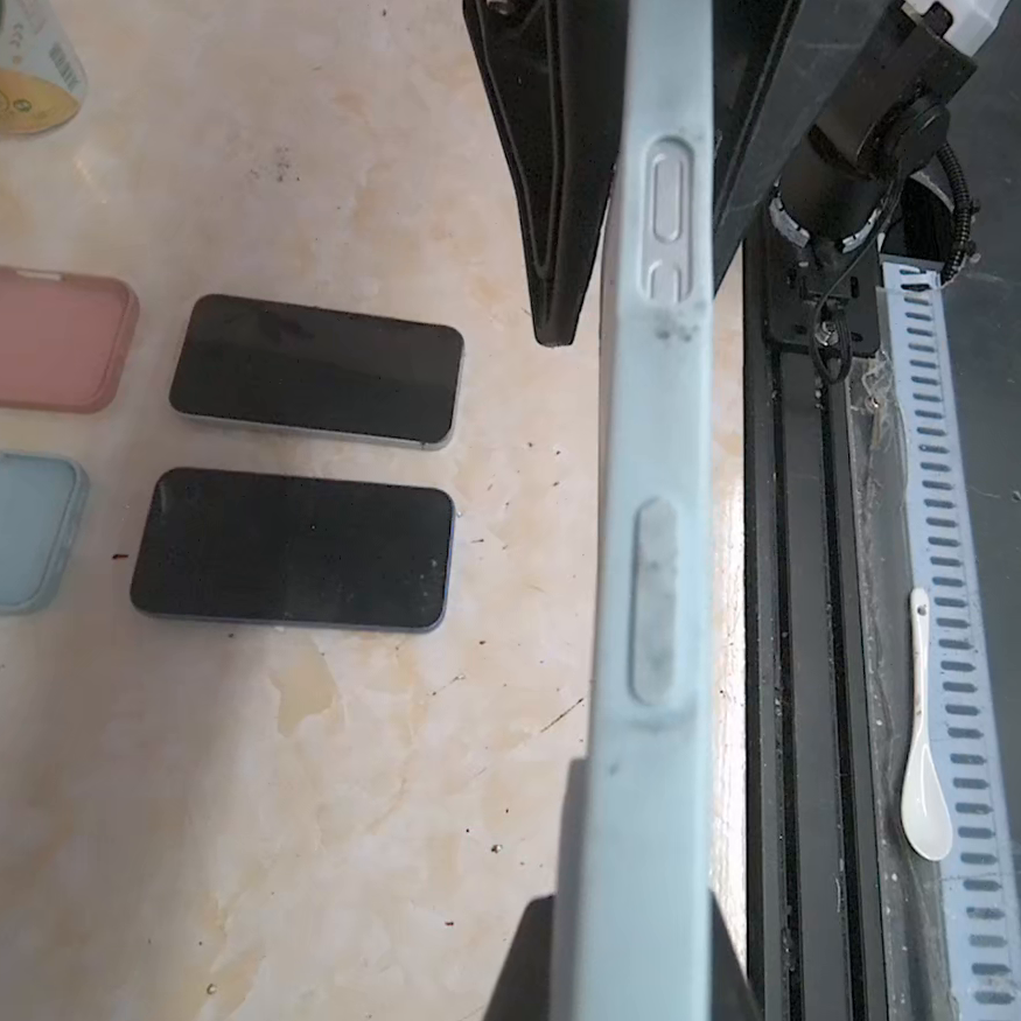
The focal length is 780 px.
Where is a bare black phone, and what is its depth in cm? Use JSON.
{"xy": [265, 549], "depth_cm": 38.8}
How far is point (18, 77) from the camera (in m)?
0.431
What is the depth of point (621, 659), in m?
0.069
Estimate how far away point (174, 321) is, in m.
0.435
